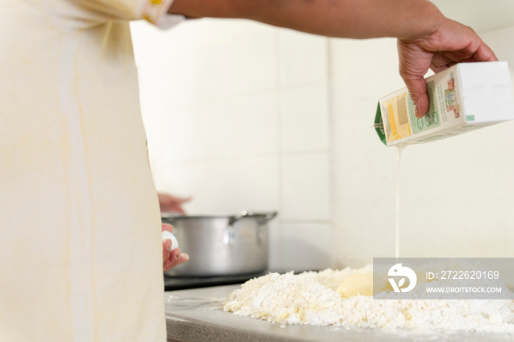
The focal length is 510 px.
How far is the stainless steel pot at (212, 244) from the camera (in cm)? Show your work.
Edges: (162, 218), (277, 213)
Physical size ≈ 27.3 cm
Apparent size = sqrt((277 - 162)^2 + (218 - 213)^2) = 115 px
Depth = focal length * physical size / apparent size = 510 * 27.3 / 115 = 121.1 cm
